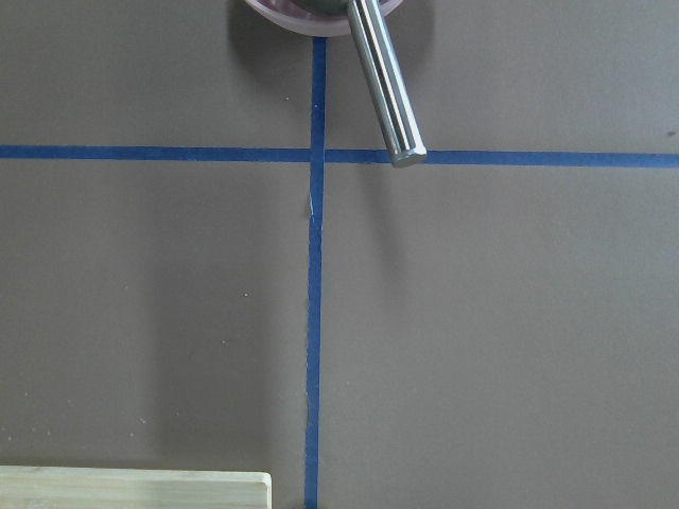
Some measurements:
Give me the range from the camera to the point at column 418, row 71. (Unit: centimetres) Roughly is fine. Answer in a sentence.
From where the picture was taken, the point at column 418, row 71 is about 36 centimeters away.
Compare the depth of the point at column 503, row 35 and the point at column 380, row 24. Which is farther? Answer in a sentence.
Given the point at column 503, row 35 and the point at column 380, row 24, the farther one from the lens is the point at column 503, row 35.
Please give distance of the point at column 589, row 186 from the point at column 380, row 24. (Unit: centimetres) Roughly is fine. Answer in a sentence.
The point at column 380, row 24 lies at a distance from the point at column 589, row 186 of about 20 centimeters.
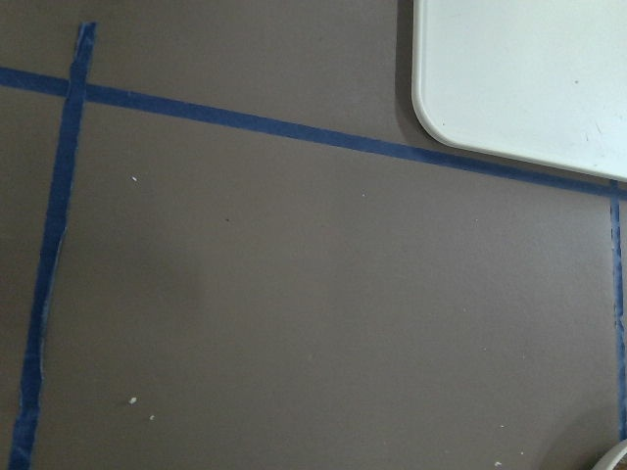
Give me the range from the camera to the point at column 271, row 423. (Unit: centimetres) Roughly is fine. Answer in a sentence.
From where the picture was taken, the point at column 271, row 423 is about 25 centimeters away.
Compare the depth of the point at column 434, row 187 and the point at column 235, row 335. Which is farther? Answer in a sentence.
Given the point at column 434, row 187 and the point at column 235, row 335, the farther one from the lens is the point at column 434, row 187.
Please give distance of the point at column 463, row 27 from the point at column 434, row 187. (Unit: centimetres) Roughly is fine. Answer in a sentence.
The point at column 434, row 187 lies at a distance from the point at column 463, row 27 of about 13 centimeters.
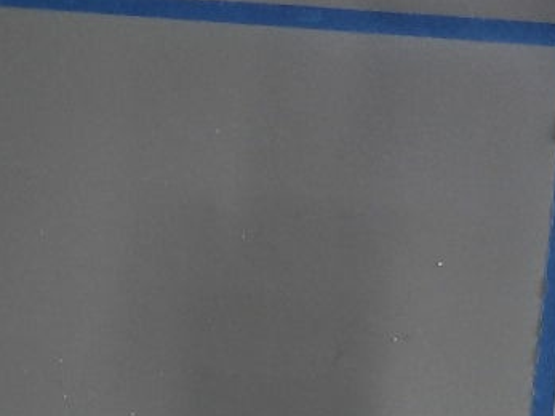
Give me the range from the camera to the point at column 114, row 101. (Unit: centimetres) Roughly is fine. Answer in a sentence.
From where the picture was taken, the point at column 114, row 101 is about 36 centimeters away.
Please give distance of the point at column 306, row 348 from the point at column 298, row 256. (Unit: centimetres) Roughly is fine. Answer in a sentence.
The point at column 298, row 256 lies at a distance from the point at column 306, row 348 of about 4 centimeters.
